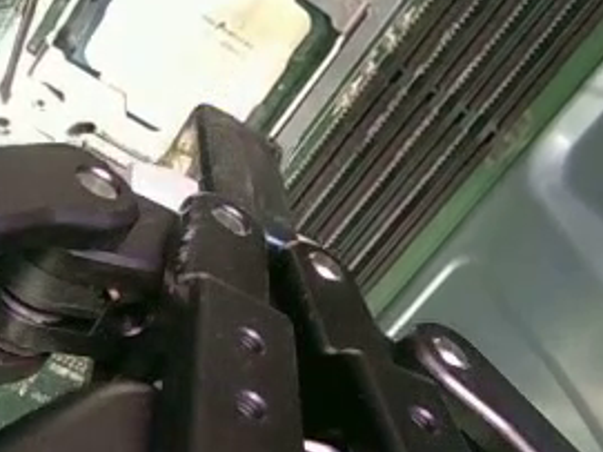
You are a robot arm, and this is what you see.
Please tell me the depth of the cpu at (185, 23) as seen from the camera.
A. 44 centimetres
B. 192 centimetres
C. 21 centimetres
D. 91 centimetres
C
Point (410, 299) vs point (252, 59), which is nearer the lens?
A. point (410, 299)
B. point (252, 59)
B
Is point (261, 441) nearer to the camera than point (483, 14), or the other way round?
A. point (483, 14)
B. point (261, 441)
B
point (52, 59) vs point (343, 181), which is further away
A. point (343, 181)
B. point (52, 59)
A
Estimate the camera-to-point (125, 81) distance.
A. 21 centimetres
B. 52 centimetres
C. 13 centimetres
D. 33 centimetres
A
